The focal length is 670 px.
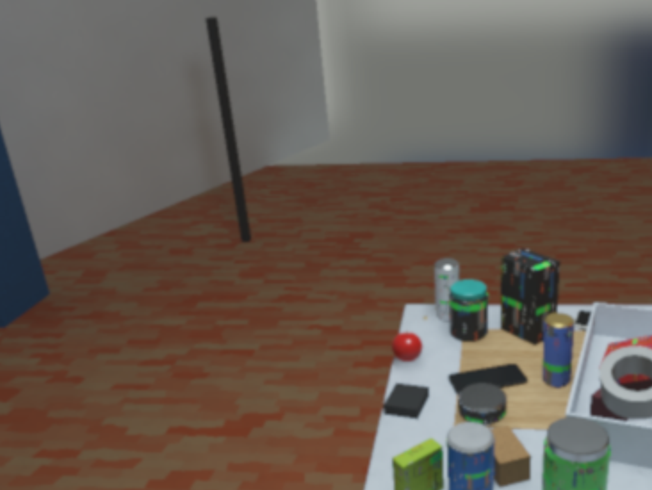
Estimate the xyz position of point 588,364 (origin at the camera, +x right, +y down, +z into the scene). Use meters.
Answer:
(0.507, 0.230, 1.235)

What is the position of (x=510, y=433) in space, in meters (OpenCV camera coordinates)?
(0.287, 0.294, 1.005)

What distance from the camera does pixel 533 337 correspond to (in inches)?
52.06

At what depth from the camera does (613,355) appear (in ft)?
3.43

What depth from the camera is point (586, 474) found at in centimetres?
81.1

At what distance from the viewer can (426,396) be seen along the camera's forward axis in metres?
1.19

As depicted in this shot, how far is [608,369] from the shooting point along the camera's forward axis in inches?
40.47

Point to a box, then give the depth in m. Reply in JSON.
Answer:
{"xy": [528, 293], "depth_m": 1.303}

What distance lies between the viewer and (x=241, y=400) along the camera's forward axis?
264.2 centimetres

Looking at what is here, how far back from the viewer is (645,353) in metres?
1.03

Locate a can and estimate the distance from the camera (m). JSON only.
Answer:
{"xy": [483, 403], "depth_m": 1.105}

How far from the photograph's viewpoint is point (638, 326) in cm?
128.6
